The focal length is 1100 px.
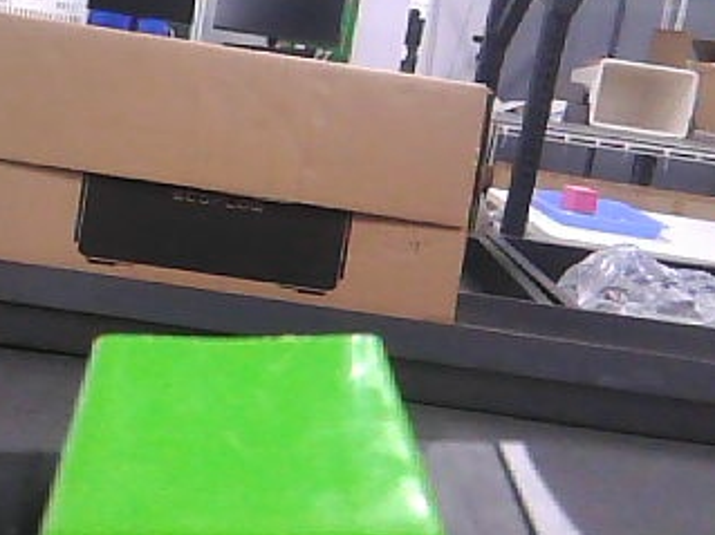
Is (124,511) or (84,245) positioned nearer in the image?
(124,511)

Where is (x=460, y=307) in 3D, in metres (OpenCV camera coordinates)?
(0.109, 0.043, 1.214)

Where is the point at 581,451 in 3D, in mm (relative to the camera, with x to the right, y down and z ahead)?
(187, 155, 985)

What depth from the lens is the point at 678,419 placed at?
1.05 metres

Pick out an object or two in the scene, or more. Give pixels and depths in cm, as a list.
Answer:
- green block [238,522]: 8.2 cm
- cardboard box [220,153]: 96.0 cm

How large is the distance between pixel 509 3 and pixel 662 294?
546 mm

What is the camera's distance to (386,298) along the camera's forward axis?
1009 mm

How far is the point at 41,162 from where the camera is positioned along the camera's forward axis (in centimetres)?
93.5

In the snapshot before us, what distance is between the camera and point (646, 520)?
2.858ft

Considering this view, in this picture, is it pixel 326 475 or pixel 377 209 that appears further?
pixel 377 209

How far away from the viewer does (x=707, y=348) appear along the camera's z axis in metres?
1.25

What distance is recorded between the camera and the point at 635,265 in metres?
1.80

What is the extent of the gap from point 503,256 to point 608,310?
173mm

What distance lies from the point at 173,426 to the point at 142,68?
88.3cm

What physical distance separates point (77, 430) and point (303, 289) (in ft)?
2.97

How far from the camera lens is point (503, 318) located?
3.984 ft

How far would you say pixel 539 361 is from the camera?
3.314ft

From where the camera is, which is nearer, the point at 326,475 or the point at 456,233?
the point at 326,475
